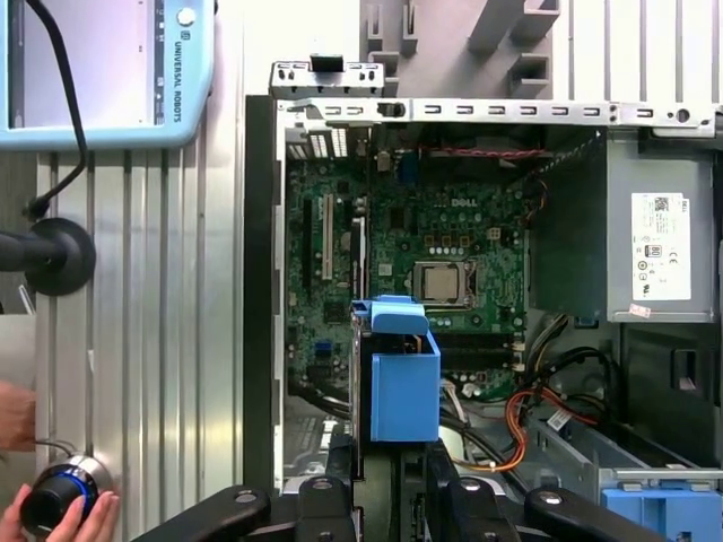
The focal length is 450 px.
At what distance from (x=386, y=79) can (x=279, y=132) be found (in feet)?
0.57

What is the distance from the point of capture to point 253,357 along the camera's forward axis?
11.86 inches

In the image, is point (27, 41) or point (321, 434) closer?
point (321, 434)

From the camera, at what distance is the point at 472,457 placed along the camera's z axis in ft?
1.35

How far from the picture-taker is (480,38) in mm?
453

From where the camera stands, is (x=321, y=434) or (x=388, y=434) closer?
(x=388, y=434)

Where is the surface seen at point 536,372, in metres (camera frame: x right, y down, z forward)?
(0.175, 0.096, 0.448)

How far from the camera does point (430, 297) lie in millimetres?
453

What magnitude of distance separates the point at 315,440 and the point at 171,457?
19.4 centimetres

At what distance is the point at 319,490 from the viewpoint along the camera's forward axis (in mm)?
106

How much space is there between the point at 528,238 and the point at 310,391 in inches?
10.72

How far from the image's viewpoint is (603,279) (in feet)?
1.06

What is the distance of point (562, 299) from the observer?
1.296 feet

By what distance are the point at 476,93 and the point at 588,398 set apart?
0.34m

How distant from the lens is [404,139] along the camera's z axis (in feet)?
1.12

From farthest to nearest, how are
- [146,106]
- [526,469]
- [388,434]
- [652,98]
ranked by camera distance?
[652,98]
[146,106]
[526,469]
[388,434]

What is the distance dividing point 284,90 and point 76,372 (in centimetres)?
36.9

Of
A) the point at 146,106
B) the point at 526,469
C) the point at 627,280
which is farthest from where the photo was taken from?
the point at 146,106

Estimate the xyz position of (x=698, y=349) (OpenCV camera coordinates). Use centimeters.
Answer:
(24.5, 5.3, 32.1)

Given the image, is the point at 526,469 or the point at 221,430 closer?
the point at 526,469

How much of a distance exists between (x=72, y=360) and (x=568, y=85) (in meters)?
0.61

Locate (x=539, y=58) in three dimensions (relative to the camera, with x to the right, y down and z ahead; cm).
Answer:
(17.4, -21.5, 43.4)

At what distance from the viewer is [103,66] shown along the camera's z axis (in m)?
0.45
